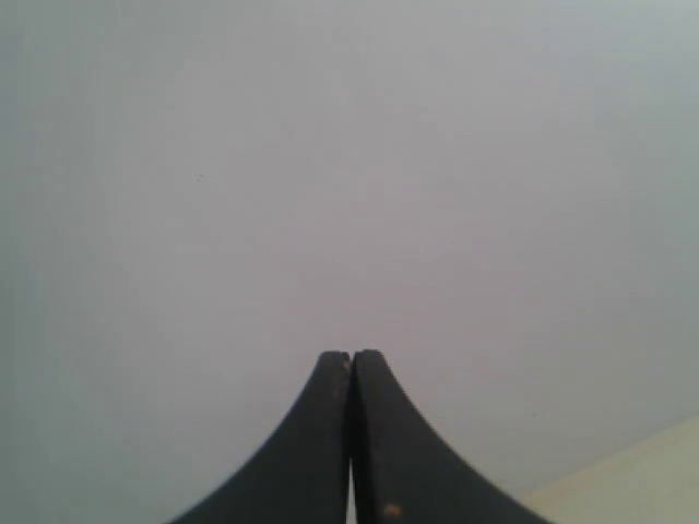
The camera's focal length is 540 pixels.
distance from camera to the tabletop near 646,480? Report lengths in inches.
~22.9 inches
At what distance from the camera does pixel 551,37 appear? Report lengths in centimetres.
~60.4 centimetres
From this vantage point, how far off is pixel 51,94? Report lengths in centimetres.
~62.2 centimetres
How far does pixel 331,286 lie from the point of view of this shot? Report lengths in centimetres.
~64.4 centimetres
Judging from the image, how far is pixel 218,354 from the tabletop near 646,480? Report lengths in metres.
~0.498 metres
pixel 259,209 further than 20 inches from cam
Yes
